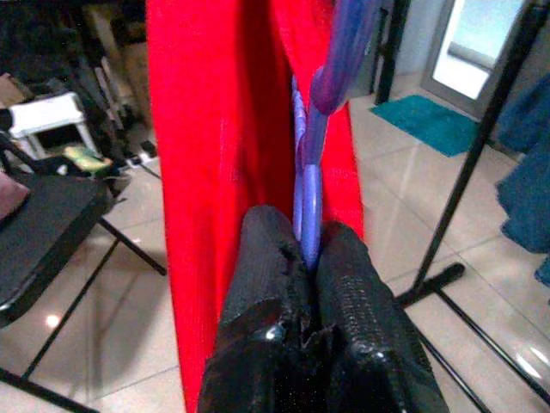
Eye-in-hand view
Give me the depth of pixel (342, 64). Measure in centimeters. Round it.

roughly 6 centimeters

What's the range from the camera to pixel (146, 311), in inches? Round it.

roughly 37 inches

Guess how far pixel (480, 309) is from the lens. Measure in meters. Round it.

roughly 0.91 meters

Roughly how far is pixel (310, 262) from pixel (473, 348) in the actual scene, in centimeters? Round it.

roughly 95 centimeters

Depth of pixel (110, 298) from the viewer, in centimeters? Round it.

roughly 98 centimeters

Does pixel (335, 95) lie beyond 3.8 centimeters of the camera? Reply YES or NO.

YES

